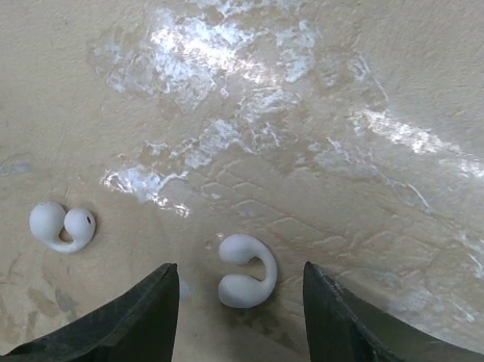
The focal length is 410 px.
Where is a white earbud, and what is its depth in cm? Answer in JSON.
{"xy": [240, 290], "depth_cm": 16.4}
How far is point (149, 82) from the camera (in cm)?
16.8
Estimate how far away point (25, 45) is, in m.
0.183
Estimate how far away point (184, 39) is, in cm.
16.2
